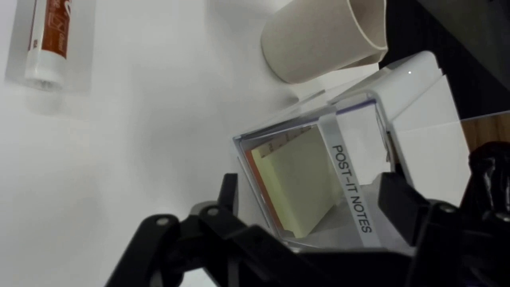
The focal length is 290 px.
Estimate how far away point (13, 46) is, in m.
0.17
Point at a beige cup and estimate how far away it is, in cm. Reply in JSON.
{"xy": [324, 34], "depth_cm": 24.8}
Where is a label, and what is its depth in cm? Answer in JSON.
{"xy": [57, 18], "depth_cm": 16.7}
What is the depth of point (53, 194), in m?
0.17
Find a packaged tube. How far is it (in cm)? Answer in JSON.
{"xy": [46, 57], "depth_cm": 16.1}
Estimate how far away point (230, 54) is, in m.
0.27
